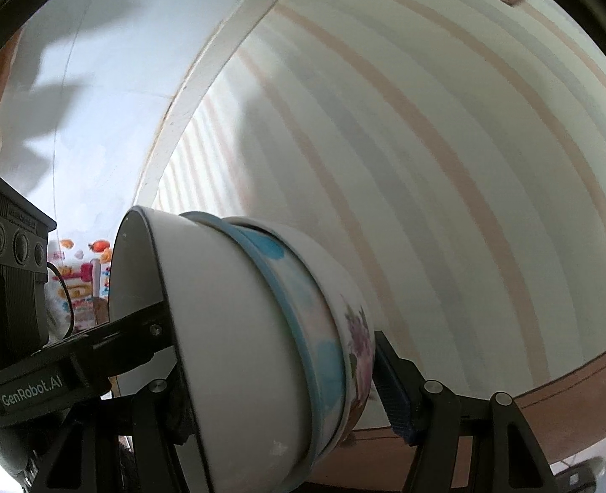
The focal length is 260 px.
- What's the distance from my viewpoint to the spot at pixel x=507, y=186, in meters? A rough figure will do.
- 0.10m
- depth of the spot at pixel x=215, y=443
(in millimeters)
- 44mm
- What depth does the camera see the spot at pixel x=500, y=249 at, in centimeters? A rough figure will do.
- 11cm
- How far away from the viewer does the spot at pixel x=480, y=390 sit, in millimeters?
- 109mm
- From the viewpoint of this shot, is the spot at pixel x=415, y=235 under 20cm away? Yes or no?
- yes
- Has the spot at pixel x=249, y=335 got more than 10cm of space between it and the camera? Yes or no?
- no
